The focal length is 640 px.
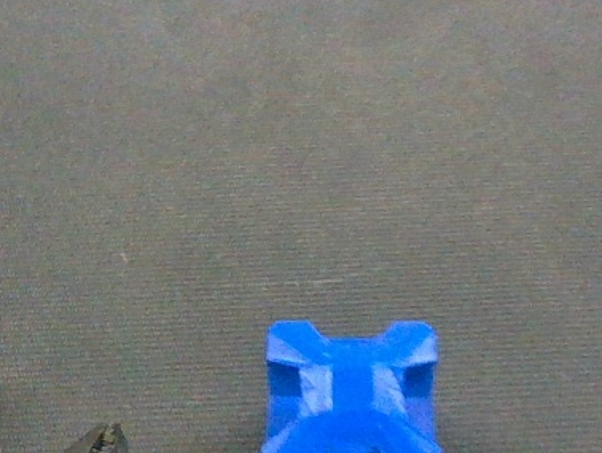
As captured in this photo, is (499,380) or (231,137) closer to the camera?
(499,380)

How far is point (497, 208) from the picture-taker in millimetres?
279

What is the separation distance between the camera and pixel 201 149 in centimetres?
30.2

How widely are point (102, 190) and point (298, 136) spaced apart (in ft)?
0.302

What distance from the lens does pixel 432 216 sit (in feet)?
0.911

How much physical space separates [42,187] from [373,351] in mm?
201

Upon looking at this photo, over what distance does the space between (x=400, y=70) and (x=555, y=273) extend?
12.9 cm

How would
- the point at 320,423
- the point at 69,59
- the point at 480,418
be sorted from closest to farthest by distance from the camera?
the point at 320,423 → the point at 480,418 → the point at 69,59

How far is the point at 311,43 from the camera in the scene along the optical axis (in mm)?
338

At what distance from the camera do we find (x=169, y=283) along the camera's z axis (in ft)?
0.870

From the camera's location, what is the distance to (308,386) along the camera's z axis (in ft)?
0.481

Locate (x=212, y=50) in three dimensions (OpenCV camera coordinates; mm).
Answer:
(-44, -88, 337)

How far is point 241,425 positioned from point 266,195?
10.4cm

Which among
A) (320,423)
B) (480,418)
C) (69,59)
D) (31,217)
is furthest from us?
(69,59)

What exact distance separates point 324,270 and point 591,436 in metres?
0.121

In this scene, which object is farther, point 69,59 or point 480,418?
point 69,59

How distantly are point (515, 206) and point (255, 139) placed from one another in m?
0.122

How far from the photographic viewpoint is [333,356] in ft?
0.492

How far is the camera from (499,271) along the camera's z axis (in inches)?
10.32

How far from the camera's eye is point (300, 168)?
29.4 centimetres

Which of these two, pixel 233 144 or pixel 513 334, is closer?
pixel 513 334

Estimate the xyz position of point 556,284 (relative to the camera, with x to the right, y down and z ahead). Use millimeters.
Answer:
(106, 24, 258)

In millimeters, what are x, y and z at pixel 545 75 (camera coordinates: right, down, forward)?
(122, -75, 322)
